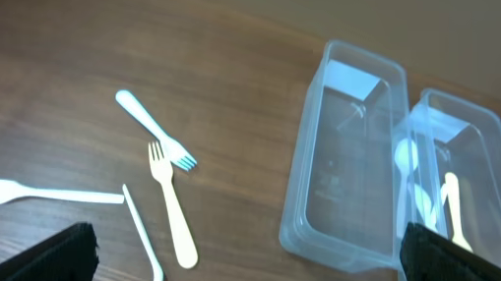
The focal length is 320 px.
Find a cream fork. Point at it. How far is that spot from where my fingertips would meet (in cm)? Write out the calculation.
Where the fingertips would meet: pixel (247, 238), depth ≈ 9.5 cm
Cream fork: pixel (158, 162), depth ≈ 41.0 cm
Ahead = object depth − fingertip depth = 41.0 − 9.5 = 31.5 cm
Right of the fingertips ≈ -11.7 cm
Down from the fingertips ≈ 1.4 cm
Distance = √(ahead² + right² + down²) = √(31.5² + (-11.7)² + 1.4²) = 33.6 cm
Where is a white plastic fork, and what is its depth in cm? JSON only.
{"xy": [181, 158], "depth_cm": 42.1}
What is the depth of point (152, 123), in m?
0.439
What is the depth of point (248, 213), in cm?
40.4
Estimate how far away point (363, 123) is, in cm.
54.1
